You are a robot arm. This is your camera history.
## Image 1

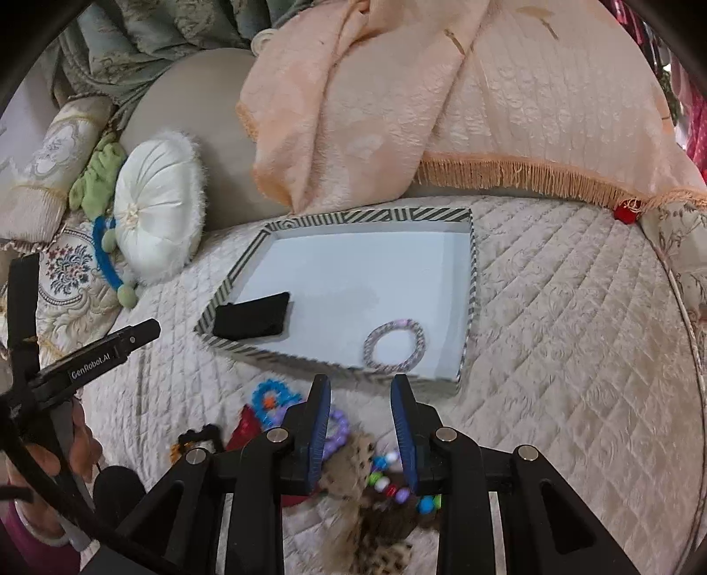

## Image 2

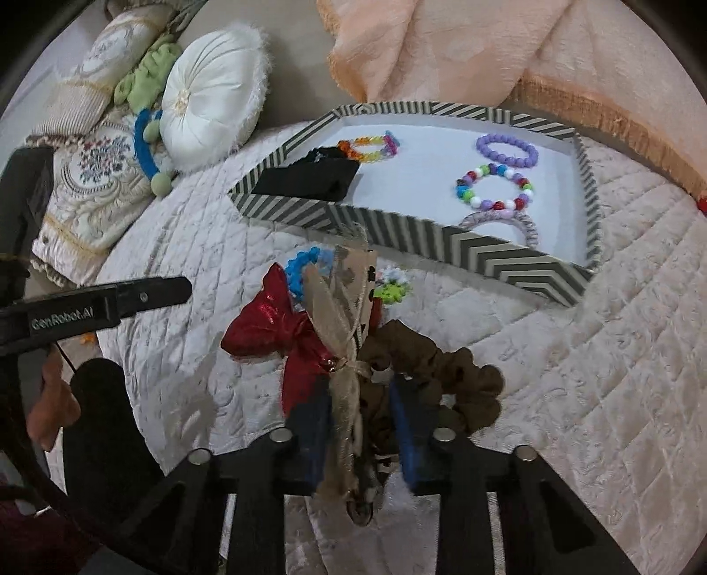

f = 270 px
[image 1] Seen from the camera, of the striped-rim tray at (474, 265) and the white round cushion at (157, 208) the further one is the white round cushion.
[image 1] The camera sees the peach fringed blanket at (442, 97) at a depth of twenty-seven centimetres.
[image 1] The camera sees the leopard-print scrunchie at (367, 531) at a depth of fourteen centimetres.
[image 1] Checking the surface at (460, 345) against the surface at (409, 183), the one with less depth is the surface at (460, 345).
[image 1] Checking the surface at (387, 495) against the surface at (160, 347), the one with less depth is the surface at (387, 495).
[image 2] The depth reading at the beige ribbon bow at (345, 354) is eleven centimetres.
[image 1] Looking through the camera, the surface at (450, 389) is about twenty centimetres away.
